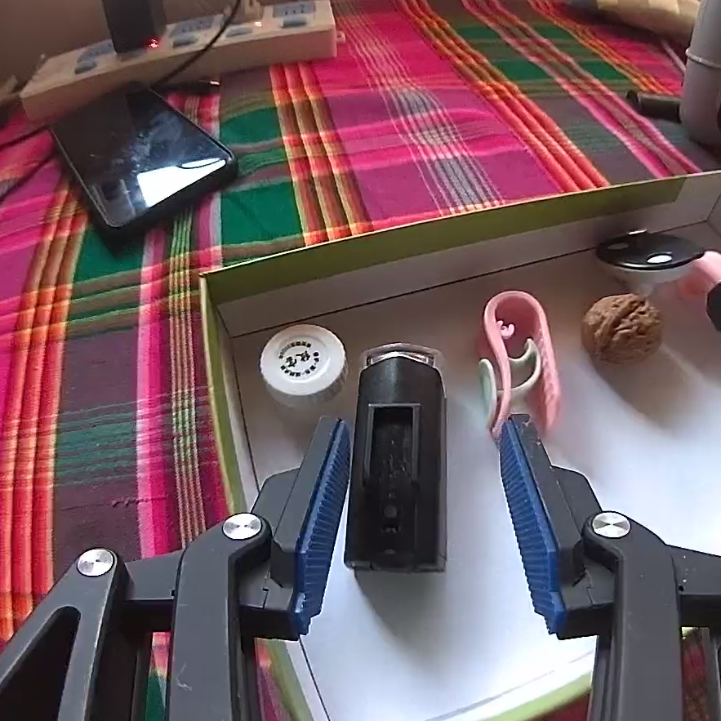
Question: Working left-to-right across the frame, which of the walnut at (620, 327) and the white cylindrical cap at (303, 361) gets handled last, the white cylindrical cap at (303, 361) or the walnut?
Answer: The walnut

Question: After flipping this image so top swaps with bottom, is the walnut on the right or left?
Answer: Right

Question: Nudging the box at (698, 442) so it sits nearer the image's vertical centre line means moving it which way, left or right?
Answer: Left

